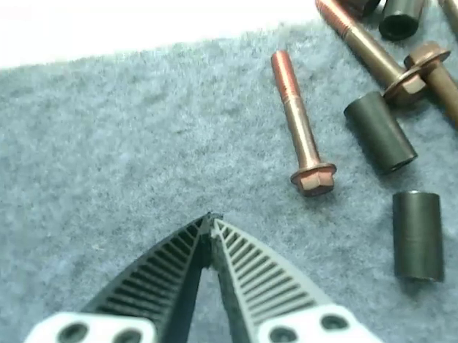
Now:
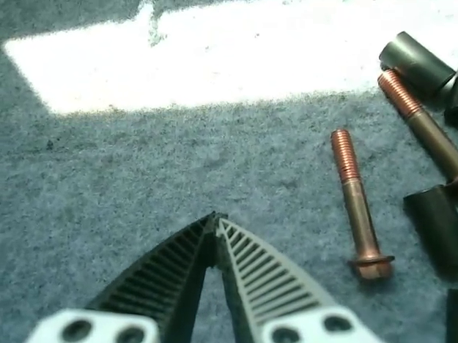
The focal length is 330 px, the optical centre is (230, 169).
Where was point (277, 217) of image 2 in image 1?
[221, 145]
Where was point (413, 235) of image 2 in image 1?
[356, 148]
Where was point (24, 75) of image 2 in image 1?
out of view
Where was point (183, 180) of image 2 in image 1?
[124, 117]
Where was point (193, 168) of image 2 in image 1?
[134, 104]
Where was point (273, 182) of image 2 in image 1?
[216, 111]
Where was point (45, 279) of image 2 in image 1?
out of view
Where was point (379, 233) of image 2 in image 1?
[322, 150]
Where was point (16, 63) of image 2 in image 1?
out of view
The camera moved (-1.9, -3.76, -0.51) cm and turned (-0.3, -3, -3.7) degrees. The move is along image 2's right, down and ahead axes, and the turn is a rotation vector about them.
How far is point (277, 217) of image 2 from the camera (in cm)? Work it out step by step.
In image 1: (221, 145)
Lens distortion: small
Corrected for the turn = (221, 145) rotated by (0.3, 3, 3.7) degrees = (240, 143)
Disparity in y = 143 - 217 = -74 px
Pixels from centre = 143 - 169 = -26 px
Depth = (focal length * move down - pixels from centre * move ahead) / disparity = (330 * (-3.76) - (-26) * (-0.51)) / (-74) = (-1240.8 - 13.26) / (-74) = -1254.06 / (-74) = 16.9 cm
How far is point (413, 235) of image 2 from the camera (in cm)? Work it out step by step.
In image 1: (356, 148)
Lens distortion: small
Corrected for the turn = (356, 148) rotated by (0.3, 3, 3.7) degrees = (377, 155)
Disparity in y = 155 - 235 = -80 px
Pixels from centre = 155 - 169 = -14 px
Depth = (focal length * move down - pixels from centre * move ahead) / disparity = (330 * (-3.76) - (-14) * (-0.51)) / (-80) = (-1240.8 - 7.14) / (-80) = -1247.94 / (-80) = 15.6 cm
